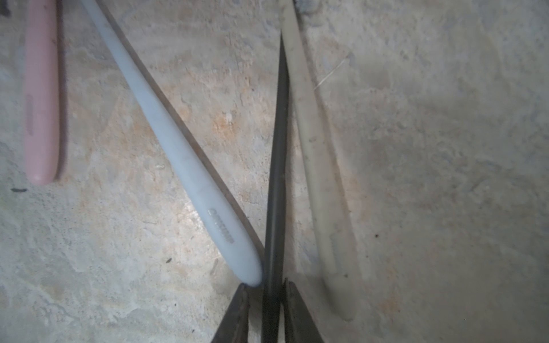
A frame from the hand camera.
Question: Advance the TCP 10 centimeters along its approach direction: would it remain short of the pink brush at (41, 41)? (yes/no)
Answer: no

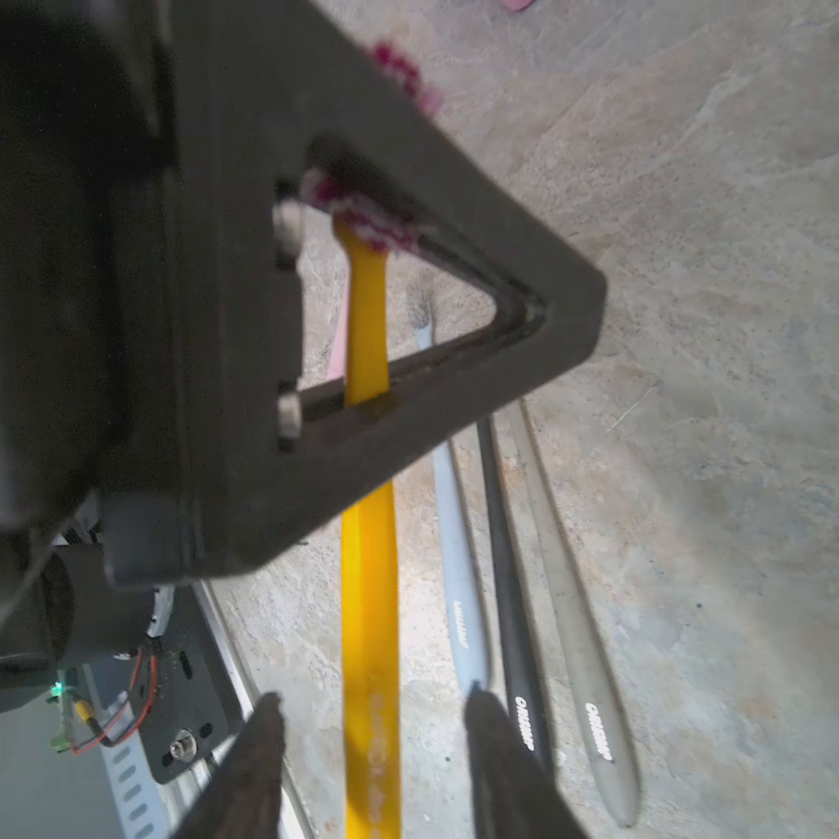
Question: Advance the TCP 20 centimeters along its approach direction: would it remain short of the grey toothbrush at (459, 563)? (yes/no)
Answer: no

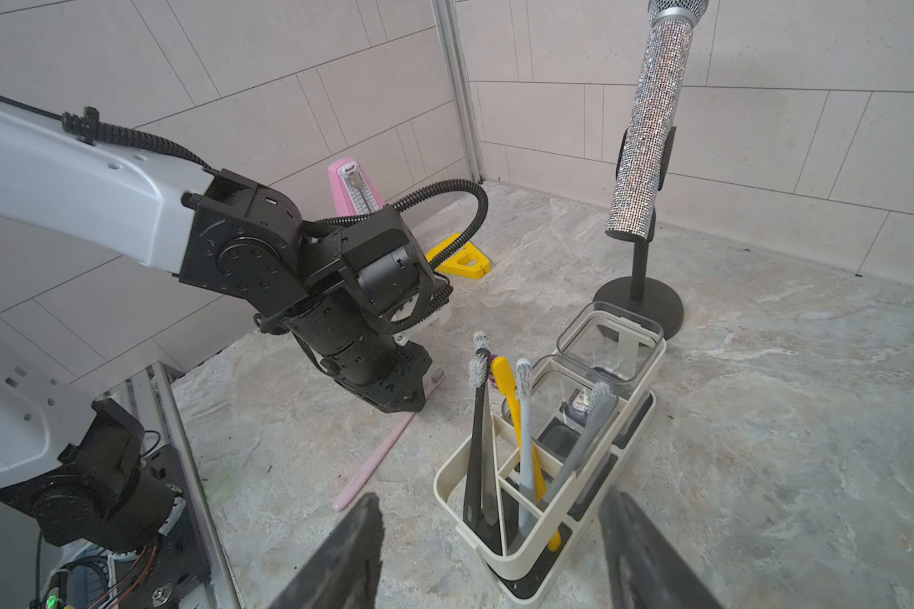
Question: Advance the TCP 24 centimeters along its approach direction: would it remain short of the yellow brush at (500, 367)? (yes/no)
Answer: no

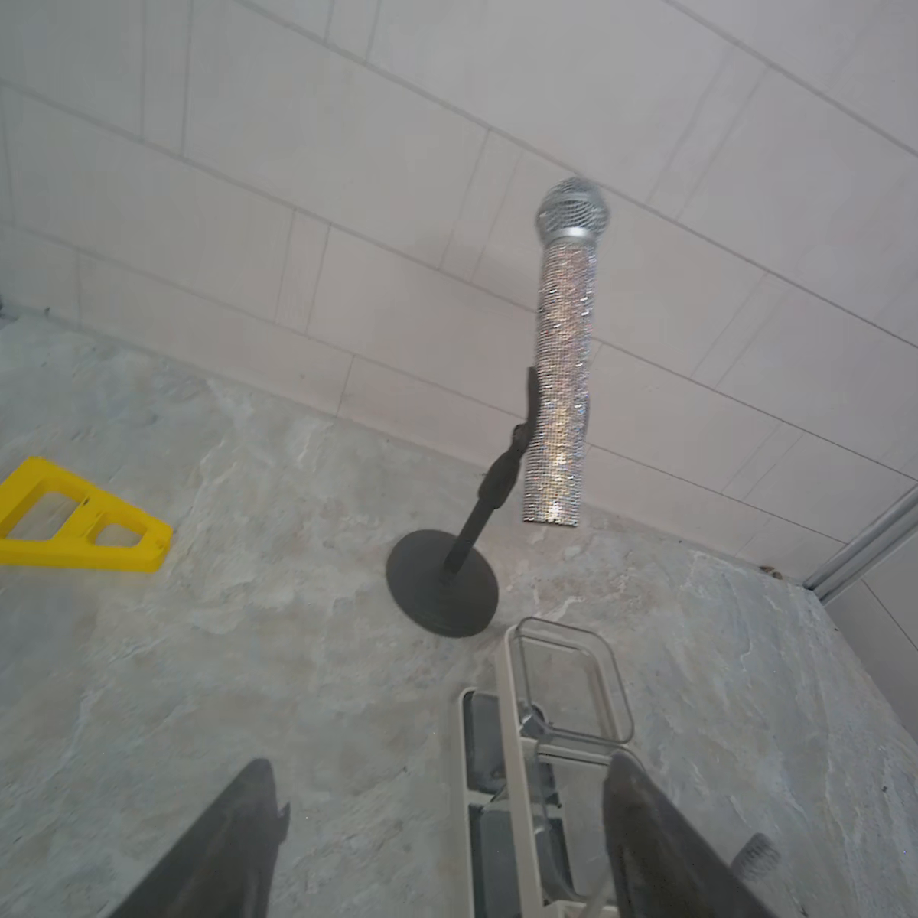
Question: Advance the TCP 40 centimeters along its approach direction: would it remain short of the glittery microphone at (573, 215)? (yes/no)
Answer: no

